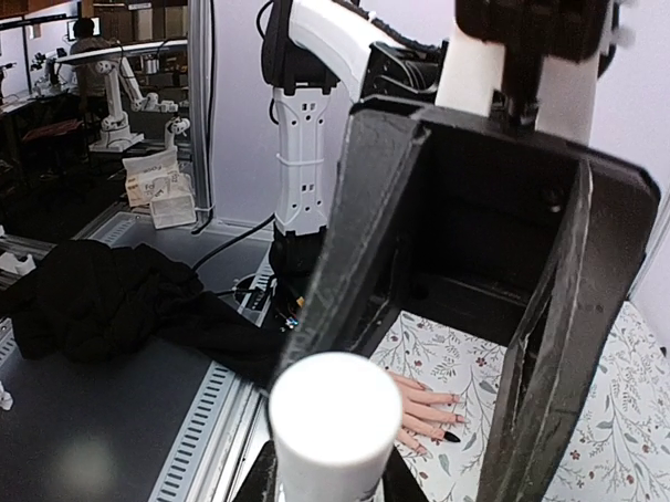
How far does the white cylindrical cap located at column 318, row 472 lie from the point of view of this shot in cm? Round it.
About 5cm.
